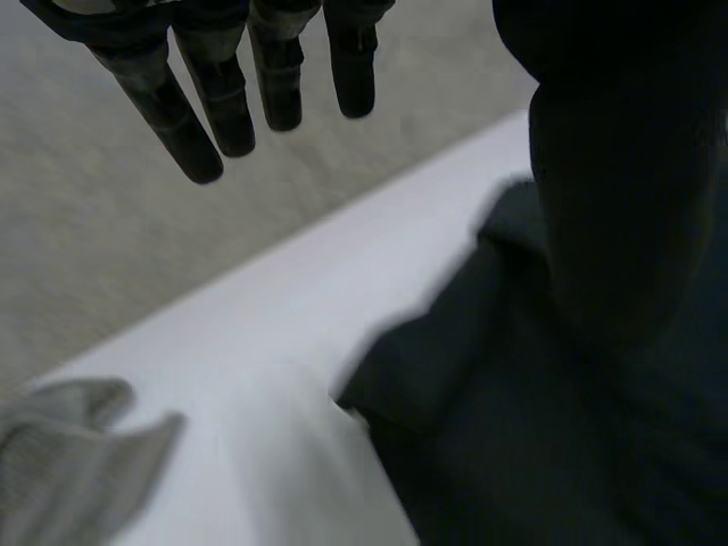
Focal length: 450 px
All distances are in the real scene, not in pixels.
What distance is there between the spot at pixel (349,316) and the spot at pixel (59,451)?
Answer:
around 9.9 in
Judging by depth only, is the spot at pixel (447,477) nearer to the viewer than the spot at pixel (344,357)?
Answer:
yes
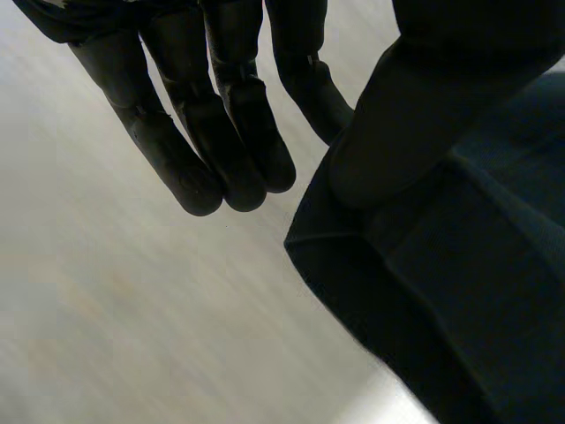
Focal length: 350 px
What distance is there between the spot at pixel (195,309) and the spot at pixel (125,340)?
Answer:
around 4.4 in
